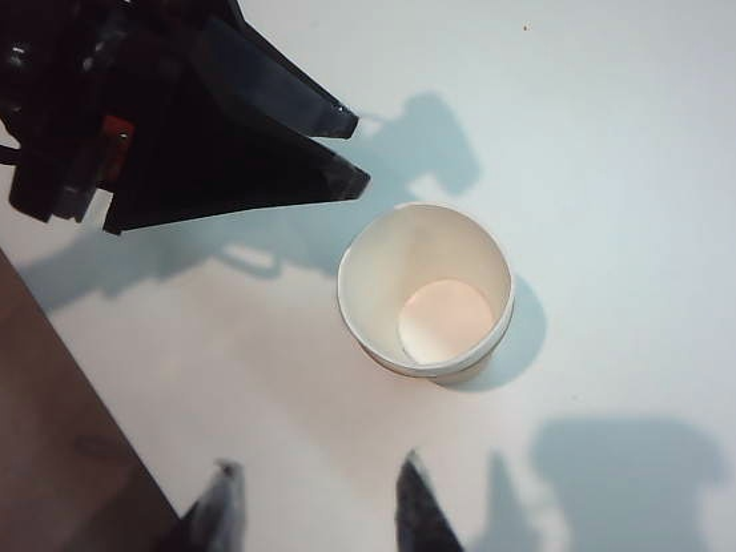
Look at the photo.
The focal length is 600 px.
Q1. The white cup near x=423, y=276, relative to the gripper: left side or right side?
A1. The answer is right.

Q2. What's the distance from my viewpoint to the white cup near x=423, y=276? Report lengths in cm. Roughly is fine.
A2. 36 cm from the camera.

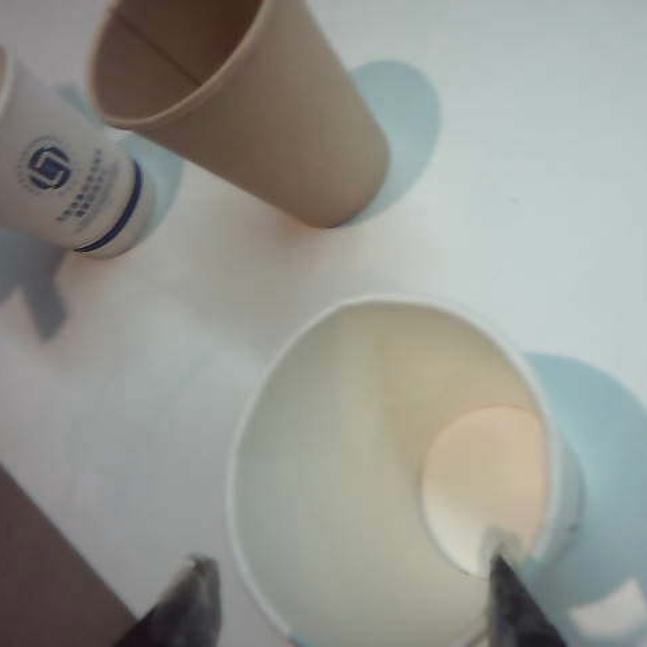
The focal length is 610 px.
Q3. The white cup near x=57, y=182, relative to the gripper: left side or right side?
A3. The answer is left.

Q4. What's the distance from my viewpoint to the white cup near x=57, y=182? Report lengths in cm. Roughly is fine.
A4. 26 cm from the camera.

